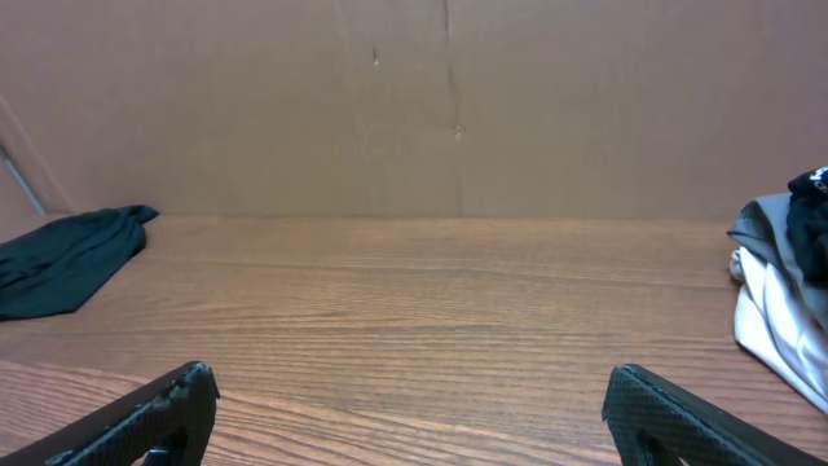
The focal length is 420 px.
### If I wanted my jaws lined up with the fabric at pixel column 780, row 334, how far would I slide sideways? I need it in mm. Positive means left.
-281

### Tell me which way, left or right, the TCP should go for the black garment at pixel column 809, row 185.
right

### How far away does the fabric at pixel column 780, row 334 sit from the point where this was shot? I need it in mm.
317

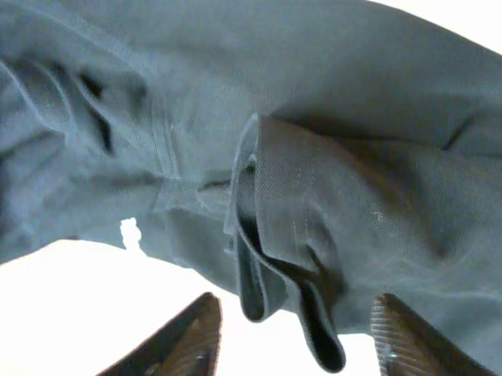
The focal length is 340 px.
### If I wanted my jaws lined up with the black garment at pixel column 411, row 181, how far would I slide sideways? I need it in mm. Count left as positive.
-47

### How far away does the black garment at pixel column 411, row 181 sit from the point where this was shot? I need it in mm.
138

